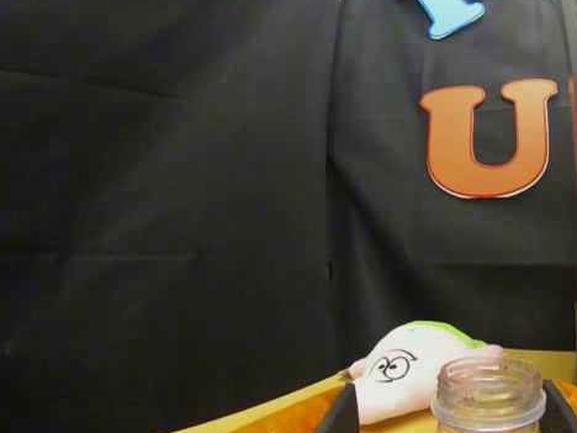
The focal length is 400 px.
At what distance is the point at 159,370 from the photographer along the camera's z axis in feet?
2.642

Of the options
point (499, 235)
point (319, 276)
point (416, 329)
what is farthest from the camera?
point (319, 276)

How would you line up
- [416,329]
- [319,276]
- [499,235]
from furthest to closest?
1. [319,276]
2. [499,235]
3. [416,329]

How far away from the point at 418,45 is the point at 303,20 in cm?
34.0

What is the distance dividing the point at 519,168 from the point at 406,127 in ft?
0.986

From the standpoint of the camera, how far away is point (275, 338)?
928 mm

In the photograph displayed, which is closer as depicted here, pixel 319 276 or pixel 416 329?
pixel 416 329

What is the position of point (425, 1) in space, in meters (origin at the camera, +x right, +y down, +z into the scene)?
(0.320, -0.693, 0.919)

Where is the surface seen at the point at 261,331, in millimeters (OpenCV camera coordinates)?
(-80, 301, 913)

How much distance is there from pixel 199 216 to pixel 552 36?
0.934 m

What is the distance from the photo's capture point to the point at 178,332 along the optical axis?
0.834 m

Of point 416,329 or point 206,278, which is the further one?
point 206,278

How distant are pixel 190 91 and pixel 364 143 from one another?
1.498ft

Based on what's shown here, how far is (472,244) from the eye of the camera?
757 mm

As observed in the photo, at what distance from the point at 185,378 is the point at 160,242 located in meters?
0.338

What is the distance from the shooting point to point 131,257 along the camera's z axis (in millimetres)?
808

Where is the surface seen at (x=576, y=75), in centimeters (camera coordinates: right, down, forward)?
(23.7, -14.7, 25.6)

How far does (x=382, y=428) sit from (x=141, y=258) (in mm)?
612

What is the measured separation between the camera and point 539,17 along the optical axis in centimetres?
70.1

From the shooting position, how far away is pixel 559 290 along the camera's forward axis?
2.064 ft

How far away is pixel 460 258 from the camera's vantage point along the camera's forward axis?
2.540 ft

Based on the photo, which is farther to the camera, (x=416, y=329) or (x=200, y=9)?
(x=200, y=9)

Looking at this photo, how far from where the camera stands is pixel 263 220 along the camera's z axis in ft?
3.079
